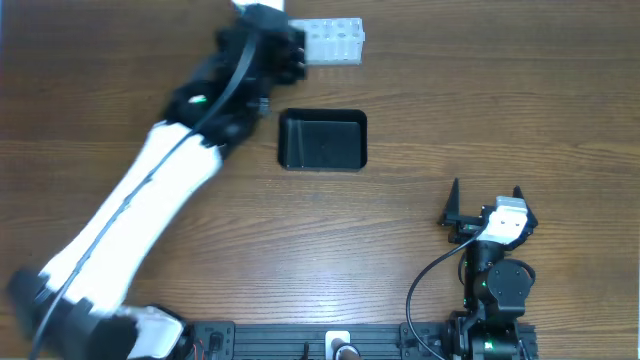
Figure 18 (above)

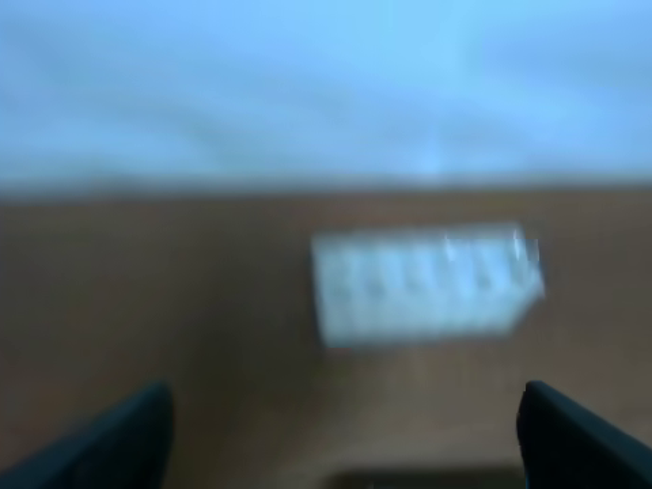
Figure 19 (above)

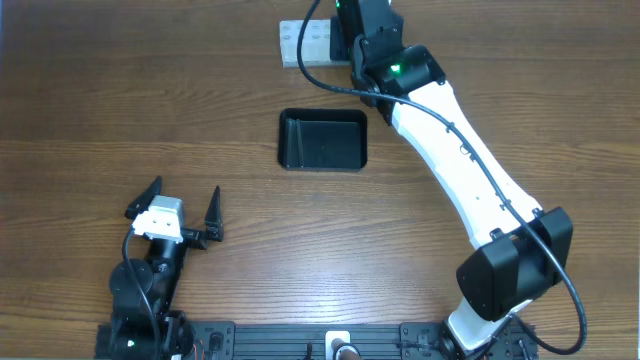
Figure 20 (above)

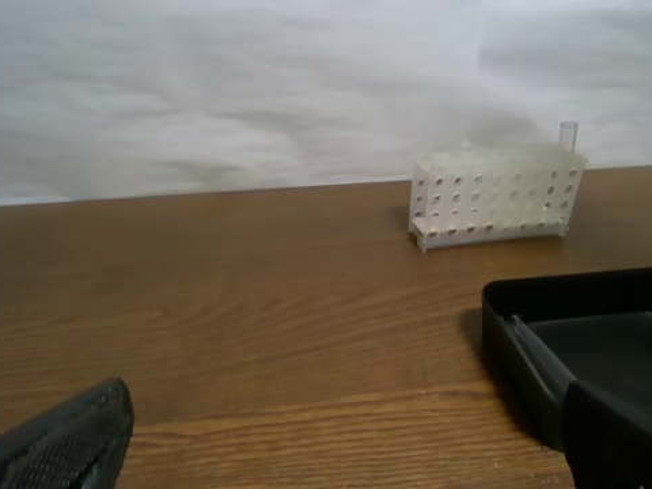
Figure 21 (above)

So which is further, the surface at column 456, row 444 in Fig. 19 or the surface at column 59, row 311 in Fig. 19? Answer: The surface at column 59, row 311 in Fig. 19.
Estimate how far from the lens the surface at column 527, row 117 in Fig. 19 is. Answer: About 434 millimetres.
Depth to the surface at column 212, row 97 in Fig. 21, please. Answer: About 563 millimetres.
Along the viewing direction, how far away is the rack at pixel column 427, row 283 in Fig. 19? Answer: About 368 millimetres.
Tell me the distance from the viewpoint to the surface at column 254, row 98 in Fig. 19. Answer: About 413 millimetres.
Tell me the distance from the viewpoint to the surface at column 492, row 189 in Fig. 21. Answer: About 454 millimetres.
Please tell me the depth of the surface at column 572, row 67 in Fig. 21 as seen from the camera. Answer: About 590 millimetres.
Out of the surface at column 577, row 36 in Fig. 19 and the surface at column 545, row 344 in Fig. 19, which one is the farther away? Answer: The surface at column 545, row 344 in Fig. 19.
